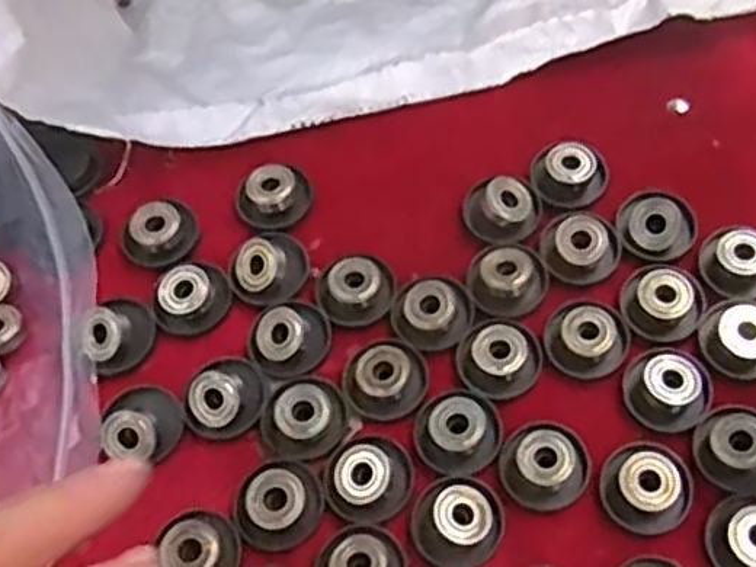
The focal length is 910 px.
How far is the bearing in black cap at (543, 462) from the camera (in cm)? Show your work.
Edge pixels: (497, 467), (589, 467)
Actual span: about 3.4 cm
Span in pixels = 589 - 497 = 92 px
Depth = focal length * actual span / span in pixels = 910 * 3.4 / 92 = 33.6 cm
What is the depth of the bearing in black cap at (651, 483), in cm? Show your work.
Edge pixels: (598, 489), (693, 489)
Actual span: about 3.5 cm
Span in pixels = 693 - 598 = 95 px
Depth = focal length * actual span / span in pixels = 910 * 3.5 / 95 = 33.5 cm
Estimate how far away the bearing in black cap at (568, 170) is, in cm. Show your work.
Edge pixels: (529, 176), (608, 176)
Actual span: about 3.4 cm
Span in pixels = 608 - 529 = 79 px
Depth = focal length * actual span / span in pixels = 910 * 3.4 / 79 = 39.2 cm
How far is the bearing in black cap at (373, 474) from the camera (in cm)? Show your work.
Edge pixels: (323, 479), (413, 479)
Actual span: about 3.3 cm
Span in pixels = 413 - 323 = 90 px
Depth = focal length * actual span / span in pixels = 910 * 3.3 / 90 = 33.4 cm
